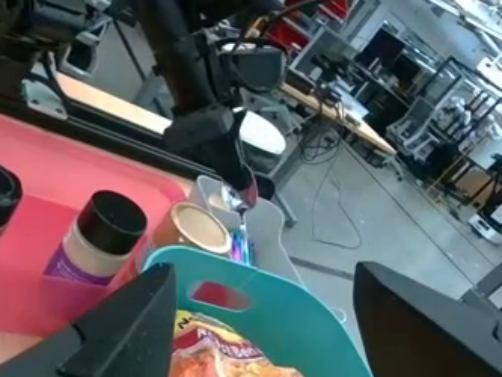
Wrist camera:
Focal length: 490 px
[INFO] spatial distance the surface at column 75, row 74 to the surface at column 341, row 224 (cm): 244.8
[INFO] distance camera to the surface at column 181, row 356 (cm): 29.2
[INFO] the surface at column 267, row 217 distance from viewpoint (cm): 61.6
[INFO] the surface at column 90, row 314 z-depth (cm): 7.6
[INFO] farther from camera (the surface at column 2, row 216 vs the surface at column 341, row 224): surface at column 341, row 224
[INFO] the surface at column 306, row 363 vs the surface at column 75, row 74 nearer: surface at column 306, row 363
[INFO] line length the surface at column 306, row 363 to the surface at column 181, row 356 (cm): 13.8
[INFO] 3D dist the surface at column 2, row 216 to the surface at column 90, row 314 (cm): 24.9
